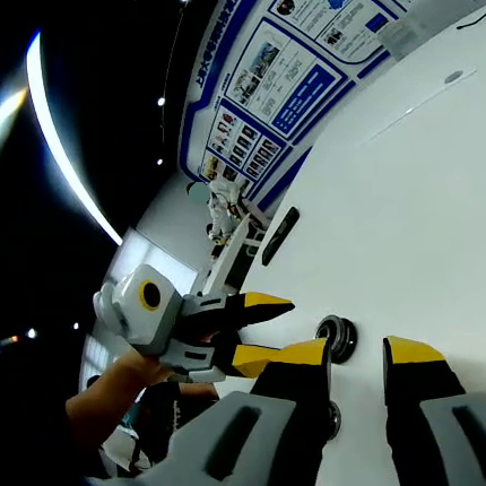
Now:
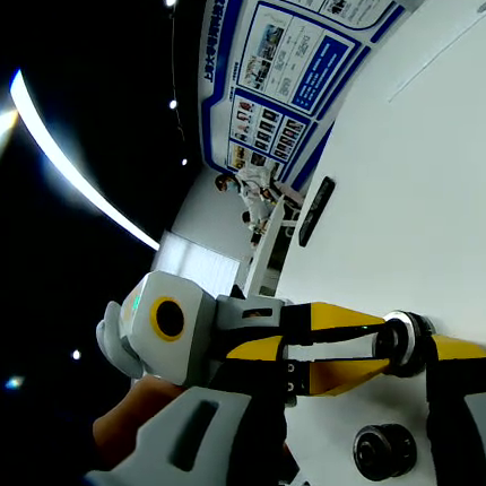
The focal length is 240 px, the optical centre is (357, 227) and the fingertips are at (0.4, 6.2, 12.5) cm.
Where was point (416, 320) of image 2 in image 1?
[347, 321]
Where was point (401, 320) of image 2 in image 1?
[337, 319]
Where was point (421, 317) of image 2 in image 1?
[351, 320]
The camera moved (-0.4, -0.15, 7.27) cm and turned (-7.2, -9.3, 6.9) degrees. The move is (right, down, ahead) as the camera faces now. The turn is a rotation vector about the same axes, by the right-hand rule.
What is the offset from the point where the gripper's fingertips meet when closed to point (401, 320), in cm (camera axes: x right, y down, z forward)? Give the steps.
Match in image 1: (337, 319)
Lens distortion: small
Without the rotation = (337, 319) rotated by (7.2, 9.3, -6.9) degrees = (385, 285)
Shift in y = 285 - 320 = -35 px
Pixels from centre = 285 - 227 = 58 px
Depth = (focal length * move down - pixels from centre * move ahead) / shift = (240 * (-0.15) - 58 * 7.27) / (-35) = (-36 - 421.66) / (-35) = -457.66 / (-35) = 13.1 cm
Right of the camera: about 2.6 cm
Down from the camera: about 5.5 cm
From the fingertips = (right, down, depth) - fingertips = (2.6, 5.5, 13.1) - (0.4, 6.2, 12.5) = (2.2, -0.7, 0.6) cm
Is that point where the fingertips would close? maybe
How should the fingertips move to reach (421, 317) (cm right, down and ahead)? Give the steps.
Match in image 1: (351, 320)
Lens distortion: small
Without the rotation = (351, 320) rotated by (7.2, 9.3, -6.9) degrees = (399, 285)
Shift in y = 285 - 317 = -32 px
Pixels from centre = 285 - 227 = 58 px
Depth = (focal length * move down - pixels from centre * move ahead) / shift = (240 * (-0.15) - 58 * 7.27) / (-32) = (-36 - 421.66) / (-32) = -457.66 / (-32) = 14.3 cm
Right of the camera: about 4.1 cm
Down from the camera: about 5.8 cm
From the fingertips = (right, down, depth) - fingertips = (4.1, 5.8, 14.3) - (0.4, 6.2, 12.5) = (3.7, -0.4, 1.8) cm
Is that point where the fingertips would close? no
